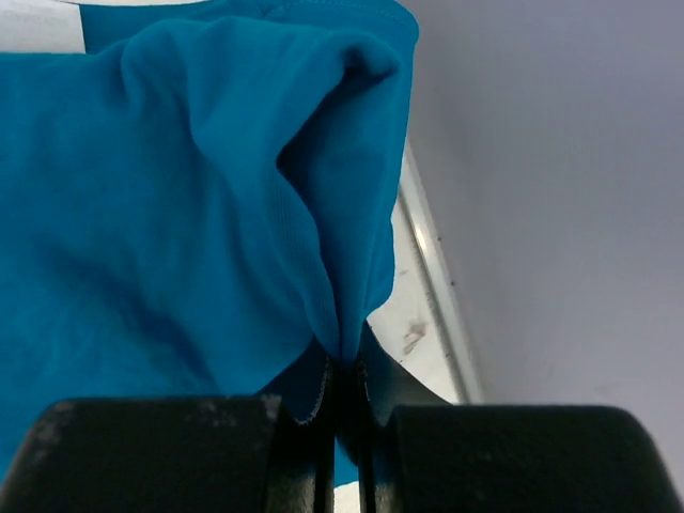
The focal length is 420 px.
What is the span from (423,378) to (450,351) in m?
0.025

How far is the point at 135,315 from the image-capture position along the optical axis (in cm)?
15.6

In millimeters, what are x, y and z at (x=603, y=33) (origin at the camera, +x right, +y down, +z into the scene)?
(76, -69, 126)

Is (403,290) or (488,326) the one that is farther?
(488,326)

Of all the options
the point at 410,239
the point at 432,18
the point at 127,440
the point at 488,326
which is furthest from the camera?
the point at 488,326

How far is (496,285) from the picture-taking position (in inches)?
9.23

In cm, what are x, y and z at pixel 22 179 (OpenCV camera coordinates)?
(-10.6, -2.7, 13.4)

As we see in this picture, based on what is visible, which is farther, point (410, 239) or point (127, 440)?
point (410, 239)

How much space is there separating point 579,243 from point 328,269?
0.366ft

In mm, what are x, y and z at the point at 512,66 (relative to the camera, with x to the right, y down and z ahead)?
(62, -75, 158)

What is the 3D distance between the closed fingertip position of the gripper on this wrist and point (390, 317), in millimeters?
83

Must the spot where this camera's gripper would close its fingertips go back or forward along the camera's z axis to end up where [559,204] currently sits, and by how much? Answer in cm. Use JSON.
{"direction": "forward", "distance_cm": 2.2}

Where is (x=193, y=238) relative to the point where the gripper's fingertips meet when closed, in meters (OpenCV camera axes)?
(-0.057, -0.027, 0.007)

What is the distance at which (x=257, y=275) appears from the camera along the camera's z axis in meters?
0.156

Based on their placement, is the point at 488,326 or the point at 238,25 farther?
the point at 488,326

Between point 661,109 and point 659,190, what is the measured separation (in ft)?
0.085

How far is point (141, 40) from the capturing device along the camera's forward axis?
135 mm

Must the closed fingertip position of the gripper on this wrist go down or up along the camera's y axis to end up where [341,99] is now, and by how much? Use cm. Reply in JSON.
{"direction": "up", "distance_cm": 6.6}

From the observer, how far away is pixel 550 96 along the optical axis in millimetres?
151

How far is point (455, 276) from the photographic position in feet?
0.831

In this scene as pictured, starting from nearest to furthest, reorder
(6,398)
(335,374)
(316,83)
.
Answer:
1. (335,374)
2. (316,83)
3. (6,398)

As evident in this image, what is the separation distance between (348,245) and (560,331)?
14.2 cm

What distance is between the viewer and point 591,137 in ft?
0.475

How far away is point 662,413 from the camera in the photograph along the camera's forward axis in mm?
179

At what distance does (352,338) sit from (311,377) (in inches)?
1.09

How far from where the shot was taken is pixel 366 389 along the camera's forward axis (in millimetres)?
83

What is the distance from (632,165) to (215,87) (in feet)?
0.450
